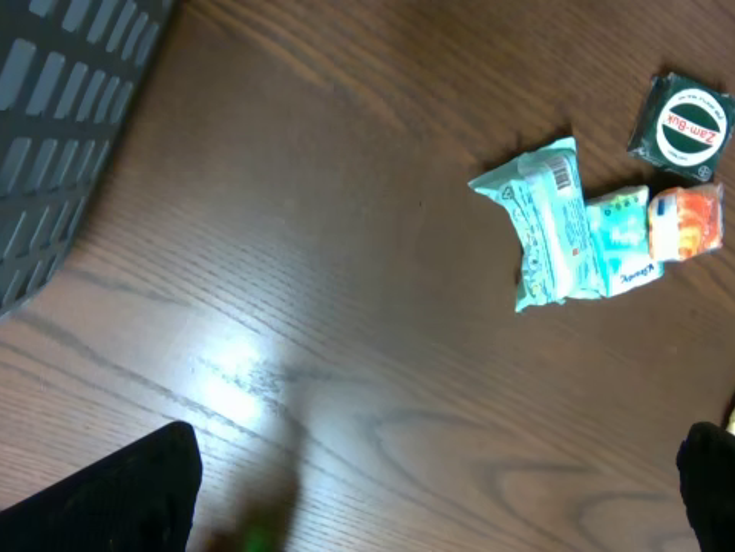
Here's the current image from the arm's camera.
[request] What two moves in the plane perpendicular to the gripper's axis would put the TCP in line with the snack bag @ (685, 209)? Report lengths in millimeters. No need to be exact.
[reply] right: 178 mm, then down: 40 mm
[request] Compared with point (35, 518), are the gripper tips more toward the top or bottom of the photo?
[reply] top
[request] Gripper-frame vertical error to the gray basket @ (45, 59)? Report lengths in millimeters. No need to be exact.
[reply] up: 64 mm
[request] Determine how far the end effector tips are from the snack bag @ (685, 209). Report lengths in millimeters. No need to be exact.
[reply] 325 mm
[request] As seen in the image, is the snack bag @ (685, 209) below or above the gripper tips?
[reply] above
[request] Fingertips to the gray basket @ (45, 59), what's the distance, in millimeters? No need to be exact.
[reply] 226 mm
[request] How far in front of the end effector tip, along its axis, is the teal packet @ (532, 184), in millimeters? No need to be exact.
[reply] 270 mm
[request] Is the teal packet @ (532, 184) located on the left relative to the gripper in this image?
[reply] no
